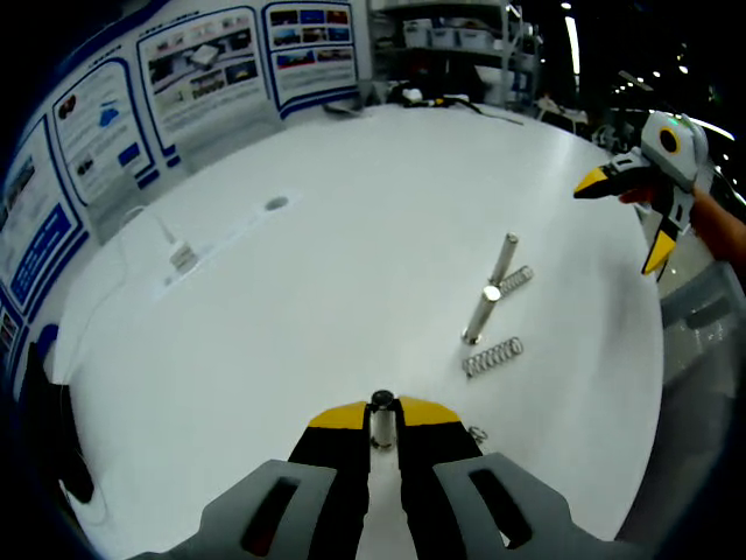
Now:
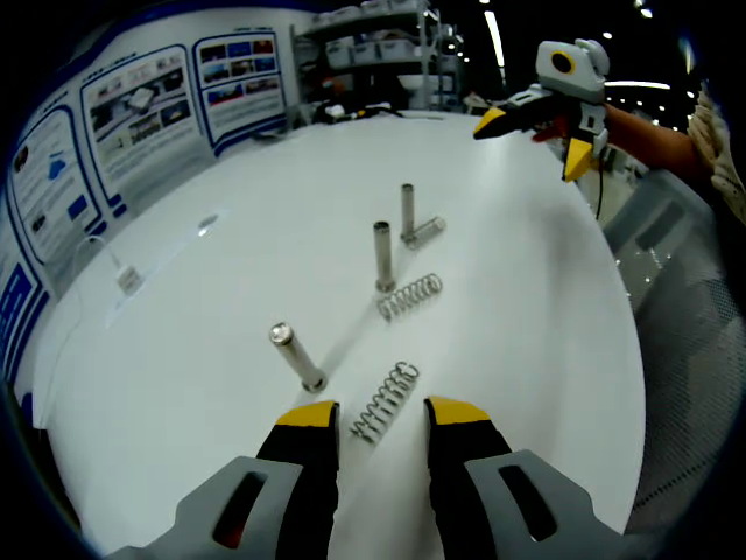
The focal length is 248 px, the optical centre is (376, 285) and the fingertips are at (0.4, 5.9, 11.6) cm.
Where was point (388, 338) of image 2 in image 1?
[466, 395]
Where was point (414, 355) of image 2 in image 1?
[480, 410]
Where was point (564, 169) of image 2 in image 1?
[647, 261]
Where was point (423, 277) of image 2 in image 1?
[507, 339]
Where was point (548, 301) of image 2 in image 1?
[598, 364]
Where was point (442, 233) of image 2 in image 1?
[527, 283]
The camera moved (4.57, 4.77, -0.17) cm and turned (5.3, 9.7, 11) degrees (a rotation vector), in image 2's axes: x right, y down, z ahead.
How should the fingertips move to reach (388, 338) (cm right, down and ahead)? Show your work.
Match in image 1: (466, 395)
Lens distortion: too large to triangulate
Estimated depth ≈ 16.6 cm
Right of the camera = (x − centre x) × depth / focal length = (388 − 376) × 16.6 / 248 = 0.8 cm
Down from the camera = (y − centre y) × depth / focal length = (338 − 285) × 16.6 / 248 = 3.5 cm
From the fingertips = (right, down, depth) − fingertips = (0.8, 3.5, 16.6) − (0.4, 5.9, 11.6) = (0.4, -2.4, 5.0) cm
Between the fingers? no
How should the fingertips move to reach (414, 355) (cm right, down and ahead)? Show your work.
Match in image 1: (480, 410)
Lens distortion: too large to triangulate
Estimated depth ≈ 15.6 cm
Right of the camera = (x − centre x) × depth / focal length = (414 − 376) × 15.6 / 248 = 2.4 cm
Down from the camera = (y − centre y) × depth / focal length = (355 − 285) × 15.6 / 248 = 4.4 cm
From the fingertips = (right, down, depth) − fingertips = (2.4, 4.4, 15.6) − (0.4, 5.9, 11.6) = (2.0, -1.5, 4.0) cm
Between the fingers? no
